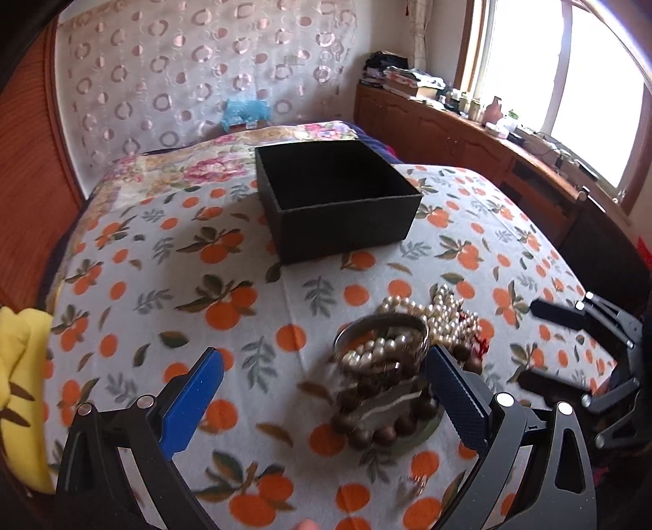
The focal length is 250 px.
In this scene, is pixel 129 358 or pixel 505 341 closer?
pixel 129 358

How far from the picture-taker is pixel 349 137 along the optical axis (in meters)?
1.22

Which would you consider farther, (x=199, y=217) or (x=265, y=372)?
(x=199, y=217)

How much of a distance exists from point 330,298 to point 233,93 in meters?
2.03

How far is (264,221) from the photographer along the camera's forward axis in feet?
0.81

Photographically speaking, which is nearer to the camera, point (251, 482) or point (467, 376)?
point (467, 376)

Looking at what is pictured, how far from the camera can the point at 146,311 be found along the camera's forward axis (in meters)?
0.17

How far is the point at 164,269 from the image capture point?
197mm

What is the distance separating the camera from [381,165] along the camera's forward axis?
24.3 centimetres

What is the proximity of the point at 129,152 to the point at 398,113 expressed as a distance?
2.09 m

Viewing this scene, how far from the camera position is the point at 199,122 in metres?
1.49

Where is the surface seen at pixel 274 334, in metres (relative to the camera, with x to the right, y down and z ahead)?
(-0.036, 0.040, 0.172)

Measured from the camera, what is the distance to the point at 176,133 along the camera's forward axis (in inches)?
56.87

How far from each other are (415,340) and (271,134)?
1321 millimetres

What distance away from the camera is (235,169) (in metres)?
0.91

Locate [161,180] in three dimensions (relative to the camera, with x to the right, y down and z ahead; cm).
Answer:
(-71.2, -41.9, 85.9)

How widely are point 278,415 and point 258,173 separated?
8.35 inches
